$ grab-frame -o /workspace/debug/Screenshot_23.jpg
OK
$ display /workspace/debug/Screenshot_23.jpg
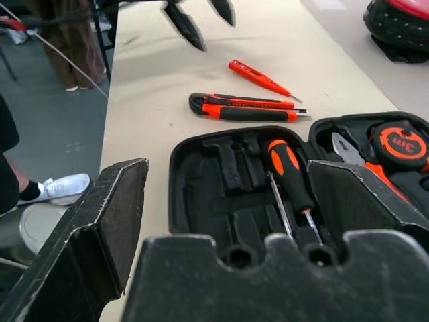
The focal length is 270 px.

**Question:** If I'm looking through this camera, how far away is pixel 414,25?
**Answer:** 15.5 inches

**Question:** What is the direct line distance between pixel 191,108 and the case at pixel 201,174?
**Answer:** 4.3 inches

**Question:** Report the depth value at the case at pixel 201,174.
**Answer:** 10.9 inches

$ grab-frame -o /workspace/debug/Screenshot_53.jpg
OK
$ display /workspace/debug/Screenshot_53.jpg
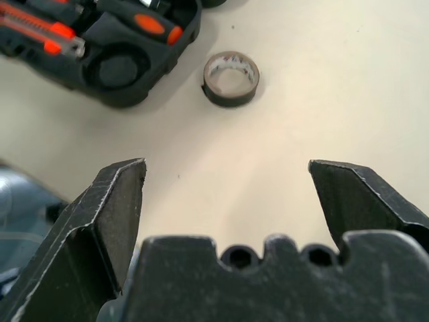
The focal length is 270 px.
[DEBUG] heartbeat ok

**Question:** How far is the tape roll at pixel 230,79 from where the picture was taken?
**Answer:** 9.6 inches

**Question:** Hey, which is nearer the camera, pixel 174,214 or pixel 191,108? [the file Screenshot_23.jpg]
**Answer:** pixel 174,214

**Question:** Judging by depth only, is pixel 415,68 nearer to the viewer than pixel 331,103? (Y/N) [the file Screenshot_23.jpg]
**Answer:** N

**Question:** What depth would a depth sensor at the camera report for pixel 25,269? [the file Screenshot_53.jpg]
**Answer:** 2.0 inches

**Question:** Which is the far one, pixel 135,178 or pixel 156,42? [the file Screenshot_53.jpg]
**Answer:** pixel 156,42

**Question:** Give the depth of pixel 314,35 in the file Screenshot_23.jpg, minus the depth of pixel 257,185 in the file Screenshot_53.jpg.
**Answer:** 10.5 inches

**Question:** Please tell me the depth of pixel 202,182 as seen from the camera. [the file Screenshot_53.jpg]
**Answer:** 8.5 inches

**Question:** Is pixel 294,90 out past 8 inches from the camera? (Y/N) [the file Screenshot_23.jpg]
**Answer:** Y

